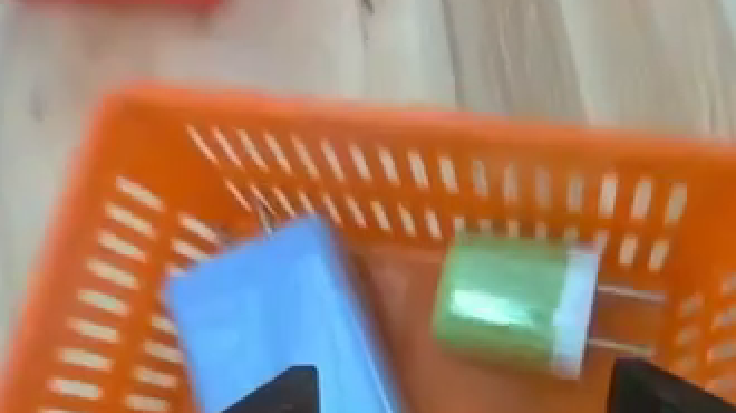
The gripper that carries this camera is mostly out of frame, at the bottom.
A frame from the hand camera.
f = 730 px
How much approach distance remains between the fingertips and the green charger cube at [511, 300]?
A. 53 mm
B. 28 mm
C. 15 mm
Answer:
A
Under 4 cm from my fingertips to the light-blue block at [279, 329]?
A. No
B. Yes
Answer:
A
